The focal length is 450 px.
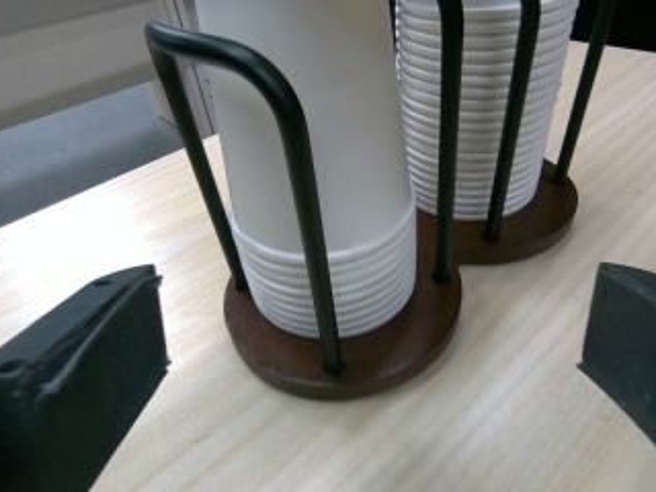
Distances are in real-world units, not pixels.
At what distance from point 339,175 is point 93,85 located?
138.5cm

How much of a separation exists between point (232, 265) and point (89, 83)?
1.321 m

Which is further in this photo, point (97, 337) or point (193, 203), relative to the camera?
point (193, 203)

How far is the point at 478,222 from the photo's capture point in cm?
21.9

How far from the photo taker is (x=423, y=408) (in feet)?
0.533

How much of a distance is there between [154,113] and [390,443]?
2035mm

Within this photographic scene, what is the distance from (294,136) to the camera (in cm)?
10.0

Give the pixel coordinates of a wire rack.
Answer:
[345, 345]

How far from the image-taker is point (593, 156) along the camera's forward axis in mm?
276

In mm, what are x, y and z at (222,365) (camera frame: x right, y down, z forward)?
(-44, 50, 187)

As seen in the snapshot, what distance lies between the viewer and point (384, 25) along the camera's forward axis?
0.125 m

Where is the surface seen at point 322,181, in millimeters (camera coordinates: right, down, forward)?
(-1, -19, 133)

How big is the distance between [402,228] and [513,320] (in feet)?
0.234

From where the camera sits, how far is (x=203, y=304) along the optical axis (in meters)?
0.215

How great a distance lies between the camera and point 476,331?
186mm

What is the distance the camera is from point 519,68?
0.156 metres

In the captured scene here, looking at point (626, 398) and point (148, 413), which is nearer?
point (626, 398)

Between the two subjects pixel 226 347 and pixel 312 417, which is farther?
pixel 226 347
